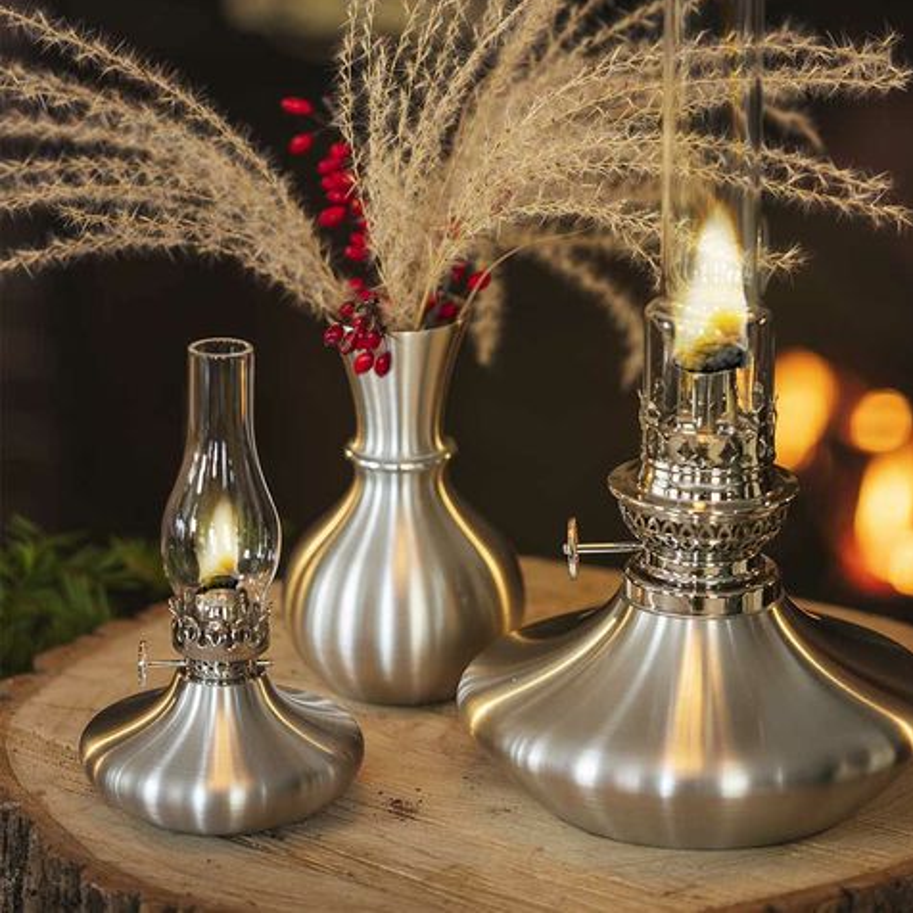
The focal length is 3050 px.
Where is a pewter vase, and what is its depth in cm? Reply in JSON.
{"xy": [401, 547], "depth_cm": 123.1}
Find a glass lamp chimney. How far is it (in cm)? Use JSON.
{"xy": [219, 484], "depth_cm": 113.5}
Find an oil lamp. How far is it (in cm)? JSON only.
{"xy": [221, 649], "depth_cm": 113.4}
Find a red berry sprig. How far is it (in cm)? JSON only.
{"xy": [357, 254], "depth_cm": 121.6}
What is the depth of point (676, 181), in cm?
113.3
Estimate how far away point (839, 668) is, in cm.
114.8
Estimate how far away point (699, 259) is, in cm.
113.7
